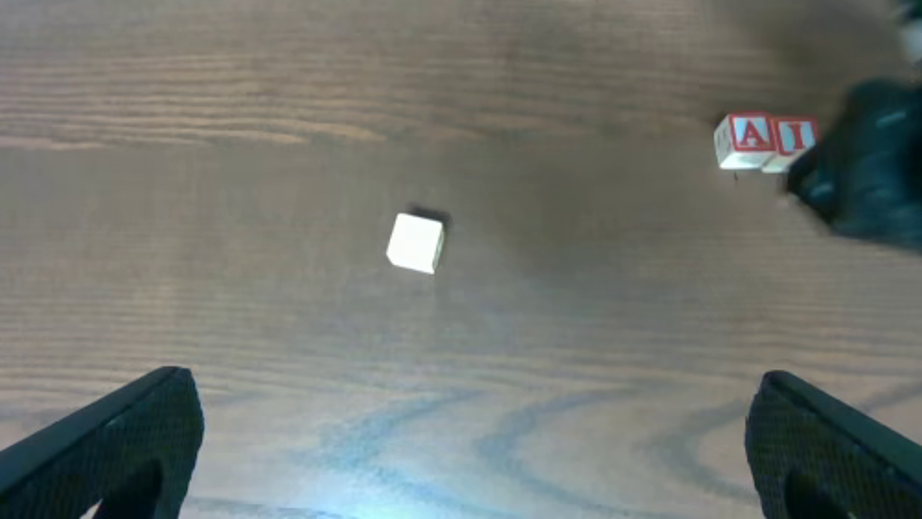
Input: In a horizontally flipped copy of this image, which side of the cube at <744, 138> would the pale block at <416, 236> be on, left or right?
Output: right
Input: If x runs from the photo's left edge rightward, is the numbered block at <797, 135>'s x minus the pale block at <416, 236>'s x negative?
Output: no
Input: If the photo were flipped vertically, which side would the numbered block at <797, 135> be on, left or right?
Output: right
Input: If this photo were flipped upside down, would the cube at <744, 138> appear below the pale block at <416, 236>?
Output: yes
